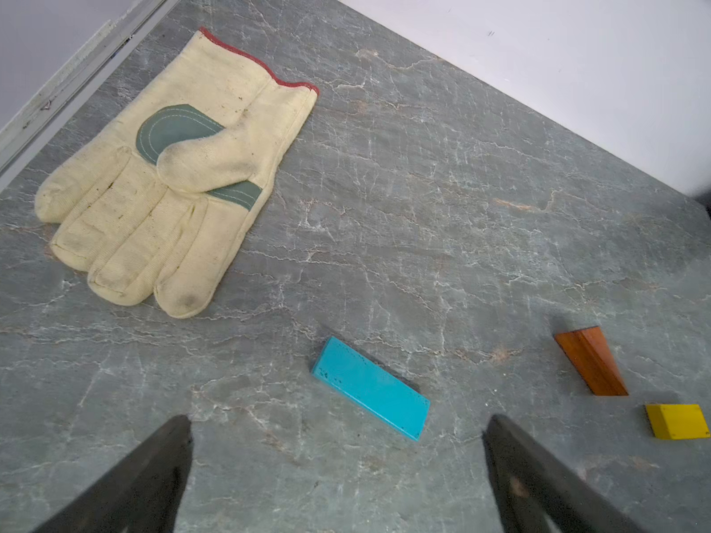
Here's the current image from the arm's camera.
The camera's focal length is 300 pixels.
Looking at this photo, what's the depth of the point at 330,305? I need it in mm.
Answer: 250 mm
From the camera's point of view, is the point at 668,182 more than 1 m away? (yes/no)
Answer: no
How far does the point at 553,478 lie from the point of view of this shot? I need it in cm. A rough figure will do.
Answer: 7 cm
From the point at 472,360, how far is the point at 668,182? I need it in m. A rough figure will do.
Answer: 0.52 m
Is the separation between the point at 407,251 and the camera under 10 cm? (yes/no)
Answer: no
